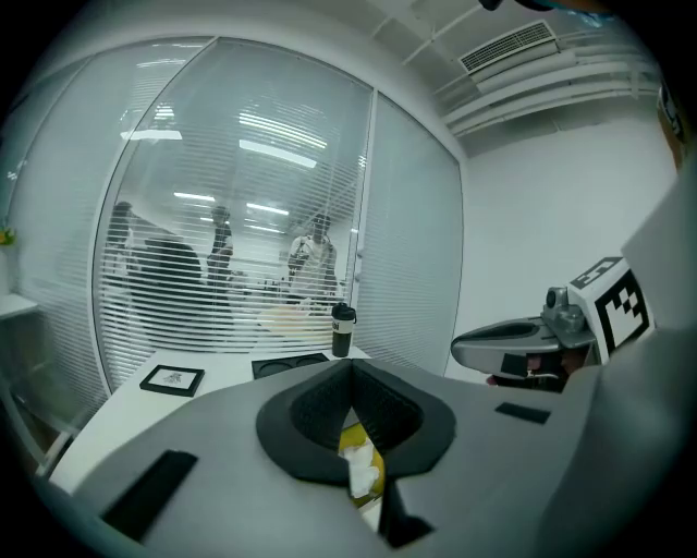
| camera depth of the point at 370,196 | 29 inches |
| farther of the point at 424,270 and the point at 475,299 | the point at 475,299 |
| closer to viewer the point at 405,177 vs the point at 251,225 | the point at 251,225 |
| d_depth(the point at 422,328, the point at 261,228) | 18 inches |
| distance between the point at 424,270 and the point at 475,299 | 25 inches |
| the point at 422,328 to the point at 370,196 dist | 33 inches |
